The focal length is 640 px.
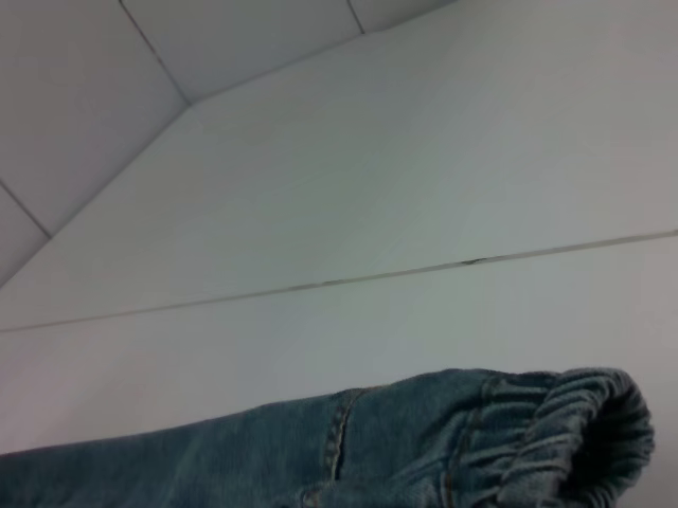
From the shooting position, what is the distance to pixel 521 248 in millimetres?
391

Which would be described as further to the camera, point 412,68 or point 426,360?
point 412,68

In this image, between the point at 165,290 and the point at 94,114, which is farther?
the point at 94,114

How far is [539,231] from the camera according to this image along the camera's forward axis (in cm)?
39.6

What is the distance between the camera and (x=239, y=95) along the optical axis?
1.083m

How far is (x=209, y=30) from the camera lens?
3.425ft

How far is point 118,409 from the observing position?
1.554ft

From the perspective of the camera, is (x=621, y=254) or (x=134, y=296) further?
(x=134, y=296)

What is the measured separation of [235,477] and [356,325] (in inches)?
4.95

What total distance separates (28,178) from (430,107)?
1.950 feet

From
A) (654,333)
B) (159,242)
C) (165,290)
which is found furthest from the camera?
(159,242)

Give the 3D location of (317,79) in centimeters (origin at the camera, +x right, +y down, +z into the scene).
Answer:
(-4.0, -25.4, 92.7)

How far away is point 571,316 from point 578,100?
244mm

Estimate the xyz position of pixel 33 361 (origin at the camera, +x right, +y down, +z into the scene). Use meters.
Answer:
(-0.298, 0.101, 0.619)

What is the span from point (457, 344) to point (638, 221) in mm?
123

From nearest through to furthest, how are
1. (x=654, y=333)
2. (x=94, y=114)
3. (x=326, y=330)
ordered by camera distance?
(x=654, y=333) < (x=326, y=330) < (x=94, y=114)

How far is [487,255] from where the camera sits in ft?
1.317

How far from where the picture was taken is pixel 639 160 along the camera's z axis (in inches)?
15.95

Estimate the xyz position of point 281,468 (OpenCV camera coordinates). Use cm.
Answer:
(-3.1, 10.2, 30.9)

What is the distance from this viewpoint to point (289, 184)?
0.660 m

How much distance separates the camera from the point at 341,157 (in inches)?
25.54

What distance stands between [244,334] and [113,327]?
18.4 centimetres

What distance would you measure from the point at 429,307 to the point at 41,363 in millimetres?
404
